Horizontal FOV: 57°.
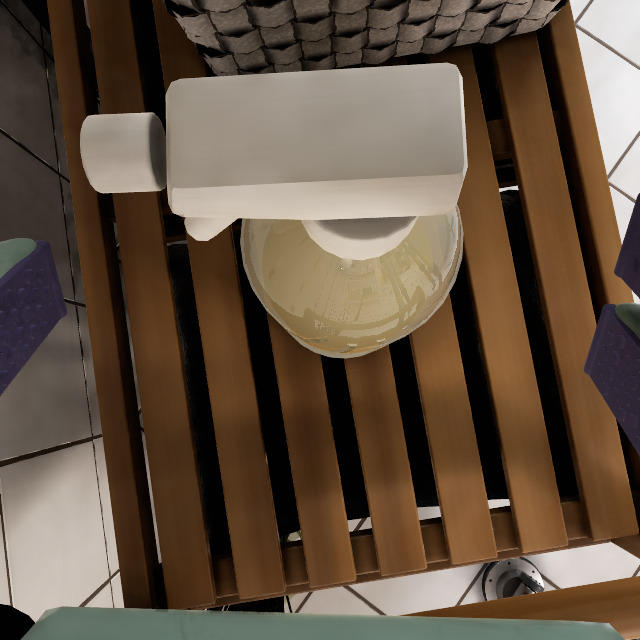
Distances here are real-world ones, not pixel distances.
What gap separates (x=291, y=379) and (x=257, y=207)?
223 millimetres

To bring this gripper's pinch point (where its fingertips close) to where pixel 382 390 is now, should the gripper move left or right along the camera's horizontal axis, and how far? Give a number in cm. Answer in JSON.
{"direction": "right", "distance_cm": 3.3}

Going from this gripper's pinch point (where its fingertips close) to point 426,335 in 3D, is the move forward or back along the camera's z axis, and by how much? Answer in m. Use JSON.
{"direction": "forward", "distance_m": 0.212}

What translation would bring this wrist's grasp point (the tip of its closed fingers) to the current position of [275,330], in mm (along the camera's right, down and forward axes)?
(-29, 15, 214)

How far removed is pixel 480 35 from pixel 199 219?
0.837 ft

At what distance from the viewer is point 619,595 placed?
26.0 cm

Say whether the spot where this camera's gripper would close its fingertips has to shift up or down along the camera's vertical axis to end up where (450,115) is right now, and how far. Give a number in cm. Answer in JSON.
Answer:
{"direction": "up", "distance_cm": 3.1}

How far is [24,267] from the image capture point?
117 mm

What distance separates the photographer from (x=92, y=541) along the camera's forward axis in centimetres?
81.4

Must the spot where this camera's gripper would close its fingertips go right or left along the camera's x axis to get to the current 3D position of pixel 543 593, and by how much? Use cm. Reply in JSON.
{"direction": "right", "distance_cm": 10.2}

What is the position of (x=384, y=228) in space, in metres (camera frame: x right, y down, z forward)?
(0.015, -0.022, 0.141)

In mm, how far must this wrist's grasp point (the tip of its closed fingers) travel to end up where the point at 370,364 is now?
216

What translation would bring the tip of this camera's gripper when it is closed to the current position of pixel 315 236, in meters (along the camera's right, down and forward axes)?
(-0.004, -0.014, 0.027)

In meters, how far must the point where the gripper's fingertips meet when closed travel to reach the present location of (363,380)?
0.216

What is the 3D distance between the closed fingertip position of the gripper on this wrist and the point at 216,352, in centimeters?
22.4

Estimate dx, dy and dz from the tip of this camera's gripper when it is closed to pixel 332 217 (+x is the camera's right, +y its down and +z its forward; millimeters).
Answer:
(0, -15, 6)

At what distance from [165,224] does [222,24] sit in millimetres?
143

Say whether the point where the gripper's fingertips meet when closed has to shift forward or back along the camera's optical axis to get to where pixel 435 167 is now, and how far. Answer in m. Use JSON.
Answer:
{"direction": "back", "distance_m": 0.018}

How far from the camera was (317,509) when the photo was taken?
1.097 feet

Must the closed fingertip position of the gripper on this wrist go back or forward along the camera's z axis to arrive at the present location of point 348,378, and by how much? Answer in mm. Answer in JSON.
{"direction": "forward", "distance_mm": 211}
